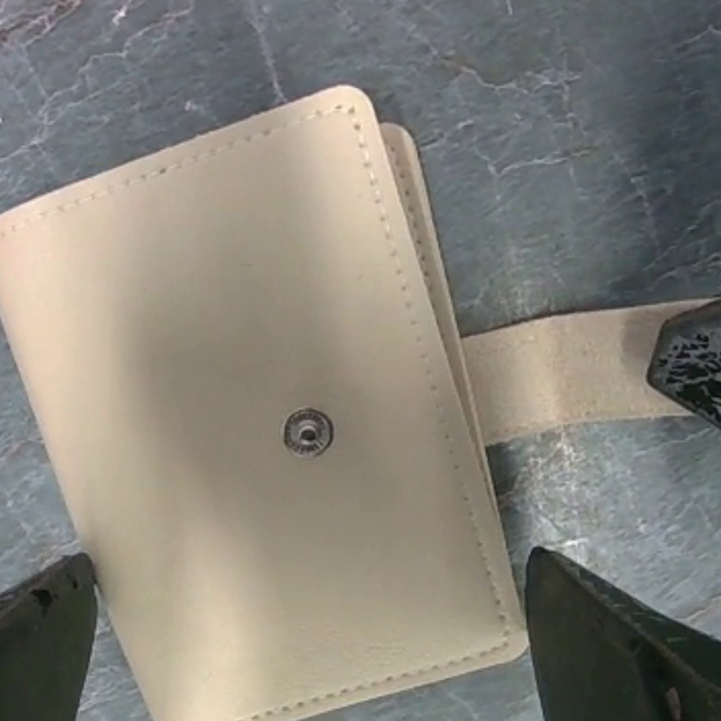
(1) Give the along-axis distance from the fingertip plane to the card holder at (267, 414). Answer in mm. Leave out the unit.
Solution: 17
